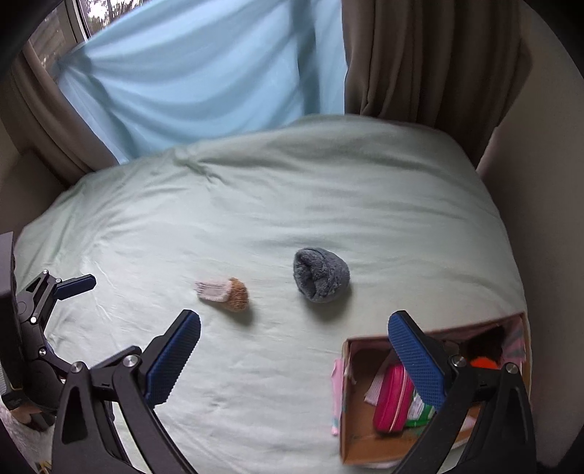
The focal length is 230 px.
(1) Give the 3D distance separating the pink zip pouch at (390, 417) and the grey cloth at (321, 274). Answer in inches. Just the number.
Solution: 8.8
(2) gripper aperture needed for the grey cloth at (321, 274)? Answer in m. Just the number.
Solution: 0.084
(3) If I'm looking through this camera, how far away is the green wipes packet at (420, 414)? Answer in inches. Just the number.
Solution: 7.9
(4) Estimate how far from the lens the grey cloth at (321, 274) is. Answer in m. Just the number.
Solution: 0.313
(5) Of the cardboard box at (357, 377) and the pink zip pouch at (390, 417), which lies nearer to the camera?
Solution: pink zip pouch
